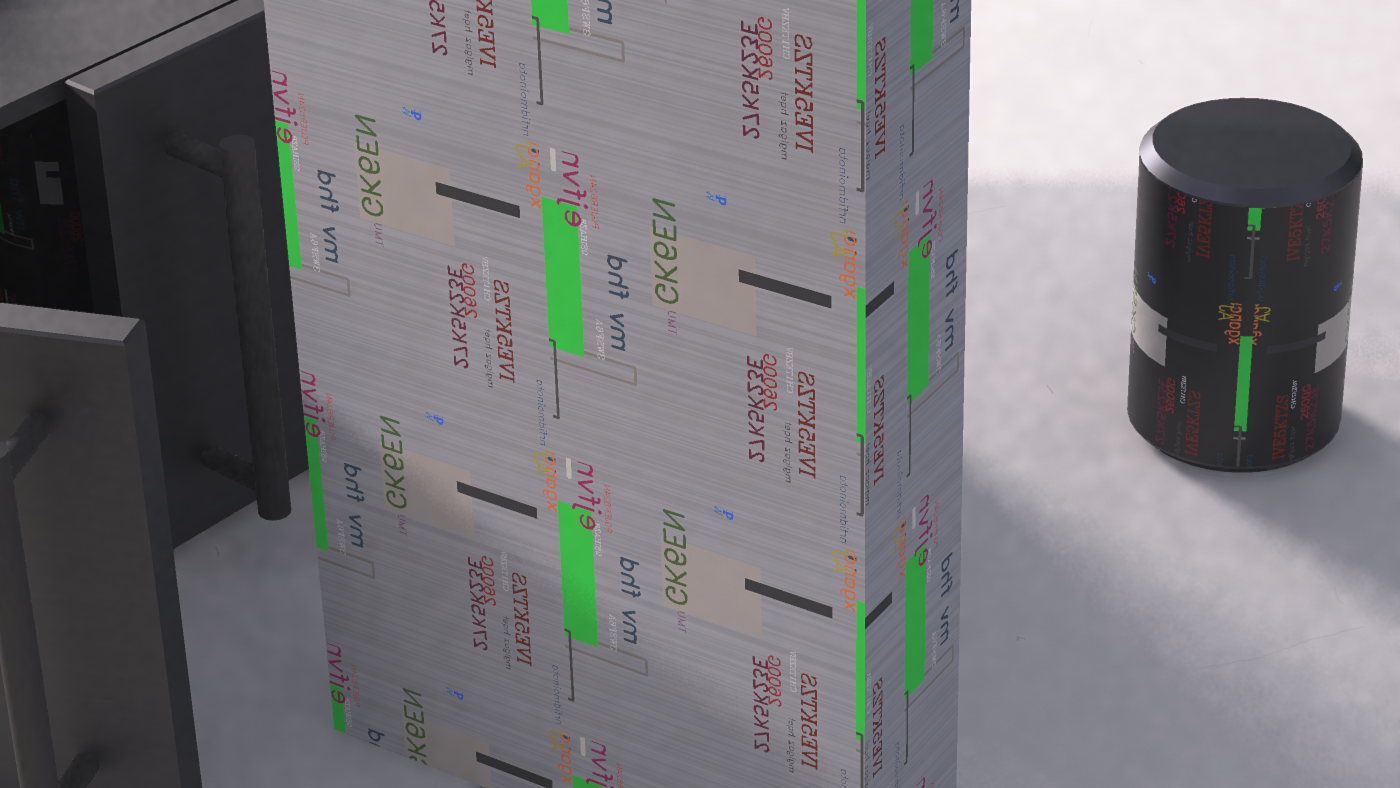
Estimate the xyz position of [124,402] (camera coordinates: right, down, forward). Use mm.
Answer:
(-156, 2, 950)

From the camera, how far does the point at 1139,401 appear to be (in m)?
1.205

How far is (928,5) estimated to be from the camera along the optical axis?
2.861ft

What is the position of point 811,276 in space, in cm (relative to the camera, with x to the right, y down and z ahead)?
(2.8, -3.0, 89.2)

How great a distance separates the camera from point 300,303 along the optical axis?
1001 millimetres

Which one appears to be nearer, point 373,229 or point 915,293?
point 915,293

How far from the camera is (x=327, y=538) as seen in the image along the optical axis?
1.042m

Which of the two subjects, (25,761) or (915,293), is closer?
(915,293)

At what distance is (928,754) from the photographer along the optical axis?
100.0 cm

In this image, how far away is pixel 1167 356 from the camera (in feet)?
3.877

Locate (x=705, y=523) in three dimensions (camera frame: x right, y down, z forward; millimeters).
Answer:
(2, 35, 953)

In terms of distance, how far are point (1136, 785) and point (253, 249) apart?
320 millimetres

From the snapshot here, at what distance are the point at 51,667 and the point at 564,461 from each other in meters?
0.165

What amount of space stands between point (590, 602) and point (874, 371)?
0.445ft

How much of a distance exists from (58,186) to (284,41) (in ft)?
0.828

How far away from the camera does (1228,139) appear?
1169 millimetres

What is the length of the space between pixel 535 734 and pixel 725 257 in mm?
194

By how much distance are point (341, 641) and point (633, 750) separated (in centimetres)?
10.6

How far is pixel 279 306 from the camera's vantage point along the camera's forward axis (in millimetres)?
1168

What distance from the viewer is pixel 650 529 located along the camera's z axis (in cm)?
96.6

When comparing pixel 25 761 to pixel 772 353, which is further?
pixel 25 761
